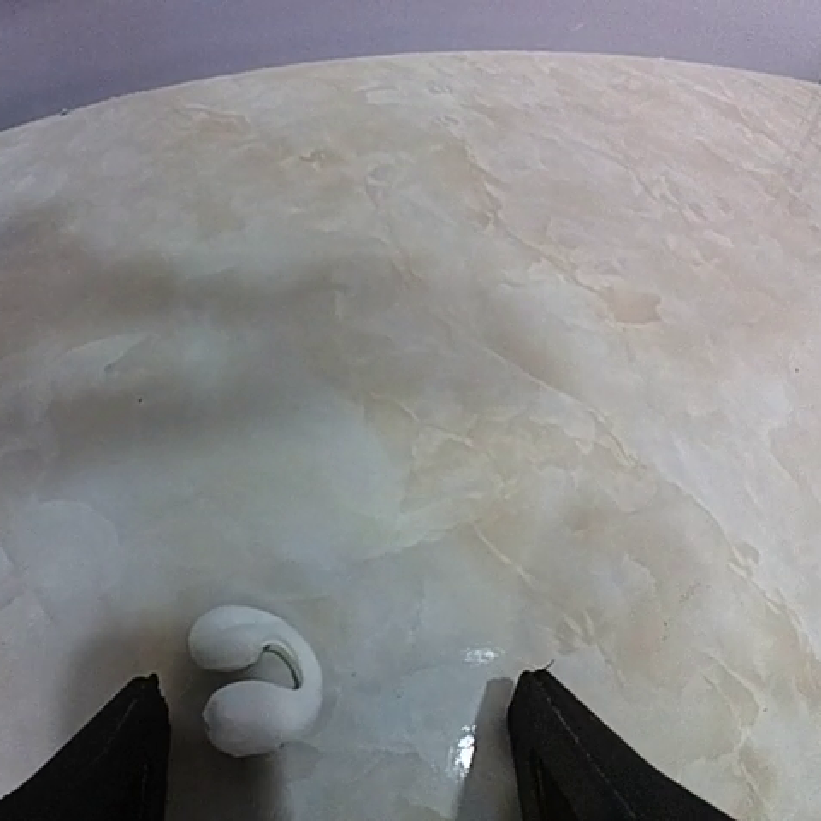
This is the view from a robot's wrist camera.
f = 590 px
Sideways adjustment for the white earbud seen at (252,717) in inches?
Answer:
left 0.6 inches
